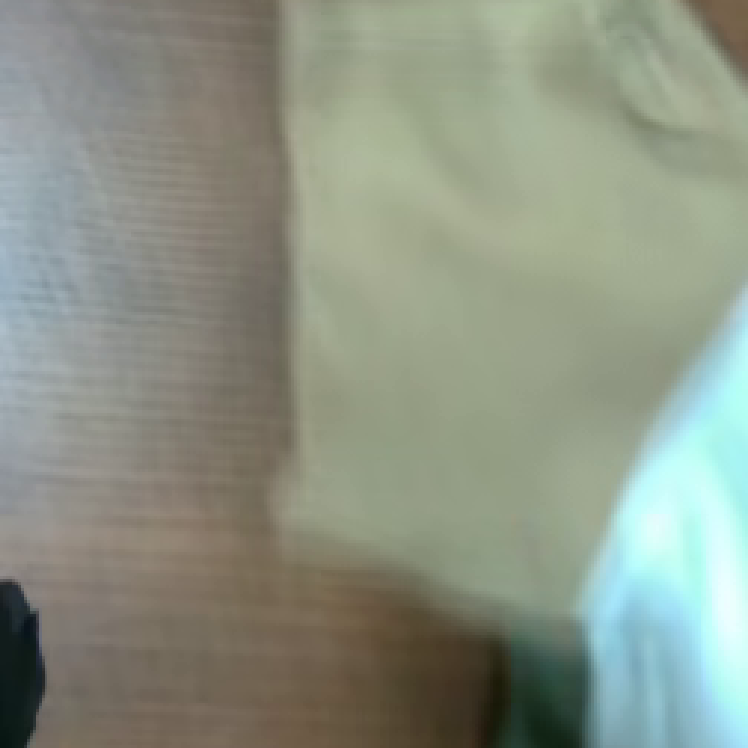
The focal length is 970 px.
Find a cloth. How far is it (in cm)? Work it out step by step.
Location: (553, 173)
Opposite edges: (294, 286), (737, 291)
Apparent size = √((737 − 294)² + (291 − 286)²) = 443 px
Physical size ≈ 8.1 cm
Distance = focal length × physical size ÷ apparent size = 970 × 8.1 ÷ 443 = 17.7 cm
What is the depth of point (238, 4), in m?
0.177
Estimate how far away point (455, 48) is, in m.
0.181
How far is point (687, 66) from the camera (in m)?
0.185
